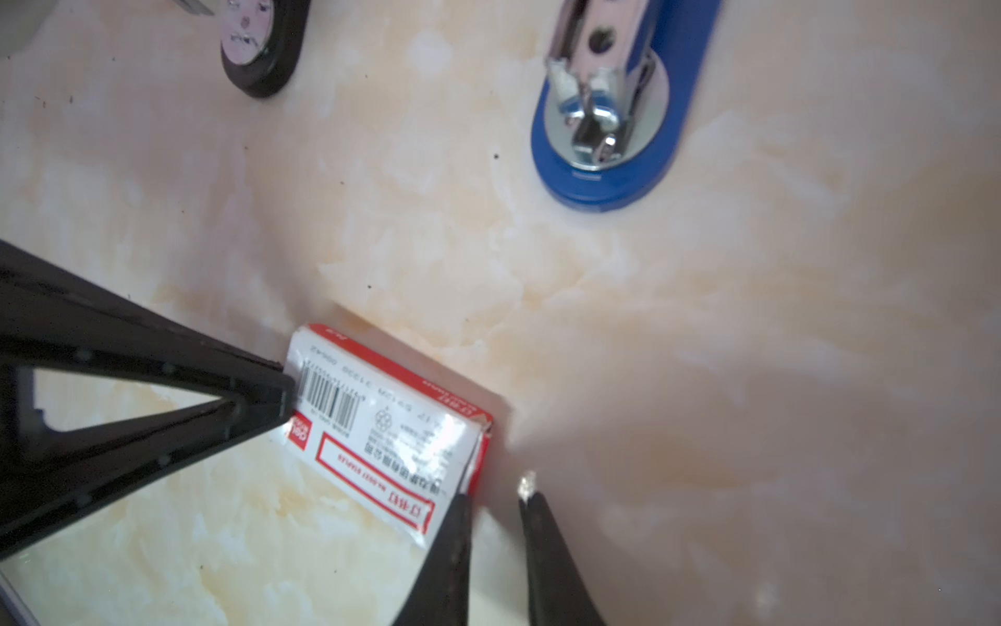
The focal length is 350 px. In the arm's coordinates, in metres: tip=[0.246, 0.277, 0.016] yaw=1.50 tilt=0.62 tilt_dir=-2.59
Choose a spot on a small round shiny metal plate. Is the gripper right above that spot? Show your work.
Small round shiny metal plate: at (237, 35)
Where the gripper would land: (505, 498)
Gap right in the image: about -0.102 m
Gap up in the image: about 0.150 m
Image right, in the arm's axes = (cos(yaw), sin(yaw)) = (cos(1.50), sin(1.50)) = (0.071, 0.997)
Image up, in the arm's axes = (-sin(yaw), cos(yaw)) = (-0.997, 0.071)
Move = gap right * image right + gap up * image up = -0.102 * (0.071, 0.997) + 0.150 * (-0.997, 0.071) = (-0.157, -0.091) m
New position = tip + move = (0.246, 0.277) + (-0.157, -0.091) = (0.089, 0.186) m
Length of the move = sqrt((-0.157)^2 + (-0.091)^2) = 0.181 m
Lined up (within 0.02 m)? 0.181 >= 0.02, so no
